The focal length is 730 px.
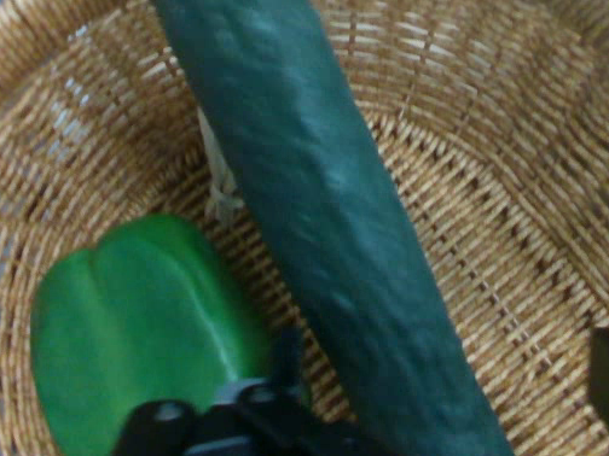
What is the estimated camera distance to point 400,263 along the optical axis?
0.569 feet

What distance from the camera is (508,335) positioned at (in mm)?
239

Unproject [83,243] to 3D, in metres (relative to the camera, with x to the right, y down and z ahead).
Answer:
(-0.079, 0.005, 0.267)

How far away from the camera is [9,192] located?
0.25m

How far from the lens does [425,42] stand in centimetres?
23.6

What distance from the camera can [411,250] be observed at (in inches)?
6.97

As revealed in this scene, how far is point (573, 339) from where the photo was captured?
0.767ft

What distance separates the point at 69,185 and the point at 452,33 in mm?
140

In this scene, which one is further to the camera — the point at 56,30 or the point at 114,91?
the point at 114,91

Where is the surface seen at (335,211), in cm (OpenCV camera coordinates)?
(0.7, -0.4, 17.0)

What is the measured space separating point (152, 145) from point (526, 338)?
0.481 feet

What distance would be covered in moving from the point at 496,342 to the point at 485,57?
0.302 ft

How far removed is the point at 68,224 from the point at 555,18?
17.5 centimetres

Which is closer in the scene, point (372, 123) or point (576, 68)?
point (576, 68)

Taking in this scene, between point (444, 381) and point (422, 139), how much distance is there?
106mm

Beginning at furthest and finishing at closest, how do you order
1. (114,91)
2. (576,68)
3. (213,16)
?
(114,91), (576,68), (213,16)

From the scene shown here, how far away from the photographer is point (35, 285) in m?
0.26

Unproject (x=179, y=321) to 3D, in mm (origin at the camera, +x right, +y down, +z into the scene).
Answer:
(-35, 26, 204)

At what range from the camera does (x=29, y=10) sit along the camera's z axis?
0.713 feet

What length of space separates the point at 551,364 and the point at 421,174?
0.250 ft

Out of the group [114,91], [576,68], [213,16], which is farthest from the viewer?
[114,91]

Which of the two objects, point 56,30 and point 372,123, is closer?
point 56,30

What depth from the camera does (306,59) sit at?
171 millimetres
